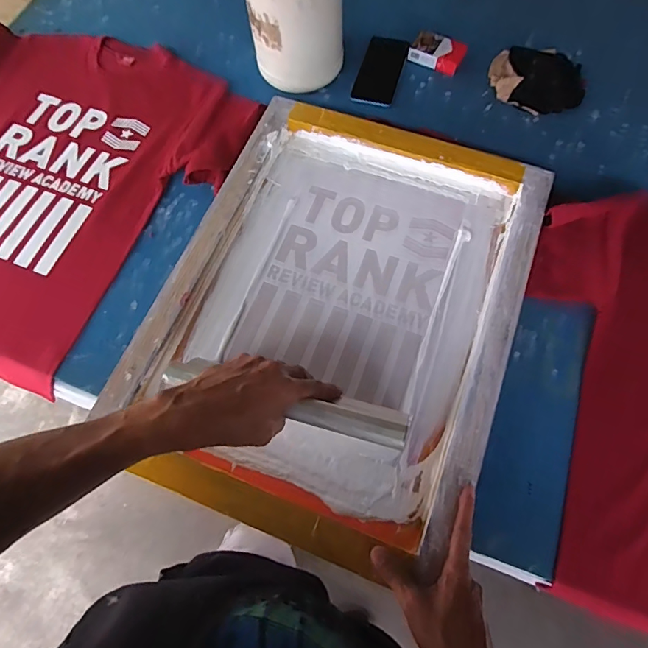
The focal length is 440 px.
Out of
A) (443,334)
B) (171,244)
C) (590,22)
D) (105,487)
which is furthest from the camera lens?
(105,487)

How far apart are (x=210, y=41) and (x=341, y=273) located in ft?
1.849

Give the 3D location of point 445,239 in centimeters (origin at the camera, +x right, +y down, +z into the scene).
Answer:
(18.1, -12.6, 66.0)

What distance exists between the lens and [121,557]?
4.334 feet

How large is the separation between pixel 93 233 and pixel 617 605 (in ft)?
2.736

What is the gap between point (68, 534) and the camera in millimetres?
1349

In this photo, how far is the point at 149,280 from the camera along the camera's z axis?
658 millimetres

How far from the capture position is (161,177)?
0.717 m

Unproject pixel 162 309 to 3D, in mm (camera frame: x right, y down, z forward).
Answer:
(-218, -19, 598)

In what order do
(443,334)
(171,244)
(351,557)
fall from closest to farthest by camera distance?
(351,557)
(443,334)
(171,244)

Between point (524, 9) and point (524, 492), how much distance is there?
2.851 feet

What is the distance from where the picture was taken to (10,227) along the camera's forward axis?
70.1 cm

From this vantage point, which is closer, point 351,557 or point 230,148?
point 351,557

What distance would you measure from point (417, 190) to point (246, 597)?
58.7 centimetres

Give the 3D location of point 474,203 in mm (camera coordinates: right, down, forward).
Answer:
(233, -186, 686)

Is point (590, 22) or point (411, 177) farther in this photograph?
point (590, 22)

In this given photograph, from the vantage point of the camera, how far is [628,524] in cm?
50.5

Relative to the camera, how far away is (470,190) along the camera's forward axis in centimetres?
69.2

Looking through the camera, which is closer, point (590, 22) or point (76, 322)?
point (76, 322)

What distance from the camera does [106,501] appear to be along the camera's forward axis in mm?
1368

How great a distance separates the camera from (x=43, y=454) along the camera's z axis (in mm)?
343

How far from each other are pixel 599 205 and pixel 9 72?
3.435 feet

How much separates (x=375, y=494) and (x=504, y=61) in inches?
30.49
